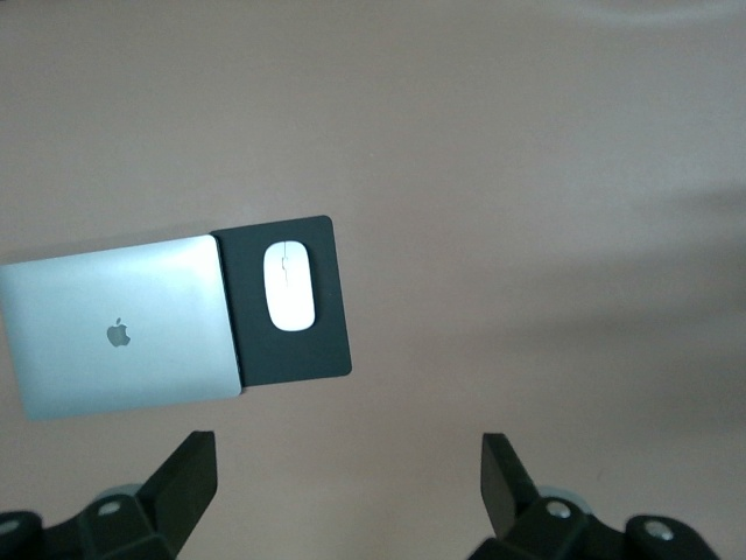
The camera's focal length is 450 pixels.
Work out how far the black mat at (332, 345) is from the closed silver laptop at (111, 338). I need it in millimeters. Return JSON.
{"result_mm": 292}
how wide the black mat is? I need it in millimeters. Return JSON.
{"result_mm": 147}
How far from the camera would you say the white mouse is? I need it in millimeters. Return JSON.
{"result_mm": 574}
